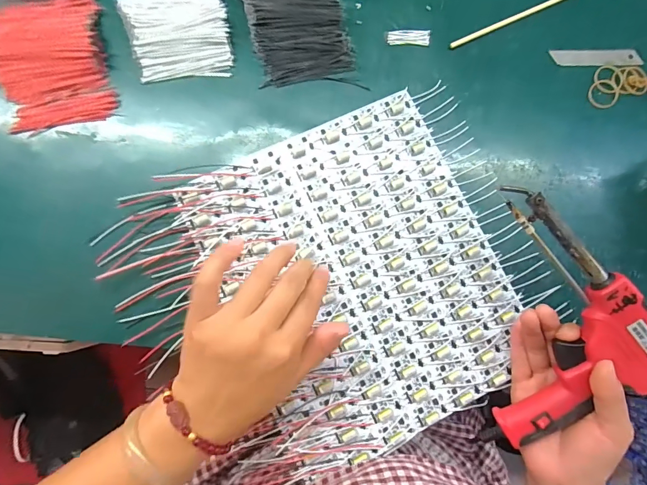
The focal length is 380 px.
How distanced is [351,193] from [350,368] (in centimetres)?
15.9

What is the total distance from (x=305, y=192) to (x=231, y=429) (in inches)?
7.98

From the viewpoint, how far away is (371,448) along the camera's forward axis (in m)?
0.325

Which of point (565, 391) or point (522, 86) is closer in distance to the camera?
point (565, 391)

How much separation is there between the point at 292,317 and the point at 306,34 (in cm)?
27.8

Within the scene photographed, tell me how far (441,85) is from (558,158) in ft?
0.460

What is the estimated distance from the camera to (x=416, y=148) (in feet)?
1.197

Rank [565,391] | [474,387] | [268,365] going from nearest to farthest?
[268,365] → [565,391] → [474,387]

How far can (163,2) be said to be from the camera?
36.9cm

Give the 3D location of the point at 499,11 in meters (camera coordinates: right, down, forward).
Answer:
(0.183, -0.240, 0.380)

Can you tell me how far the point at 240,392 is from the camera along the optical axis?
10.21 inches

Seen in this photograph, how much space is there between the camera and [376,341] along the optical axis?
34.2 cm

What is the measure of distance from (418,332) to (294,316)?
0.443ft

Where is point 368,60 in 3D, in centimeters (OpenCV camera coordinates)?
(4.6, -18.2, 38.1)

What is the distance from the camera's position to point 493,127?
0.369 meters

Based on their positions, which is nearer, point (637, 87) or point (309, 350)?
point (309, 350)

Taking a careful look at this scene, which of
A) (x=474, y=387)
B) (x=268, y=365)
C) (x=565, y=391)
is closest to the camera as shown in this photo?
(x=268, y=365)

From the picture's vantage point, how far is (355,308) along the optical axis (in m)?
0.345

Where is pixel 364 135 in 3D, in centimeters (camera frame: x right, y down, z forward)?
(4.1, -10.3, 36.8)

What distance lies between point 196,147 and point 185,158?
14 mm

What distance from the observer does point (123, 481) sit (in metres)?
0.256

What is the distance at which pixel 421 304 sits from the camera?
1.129 ft
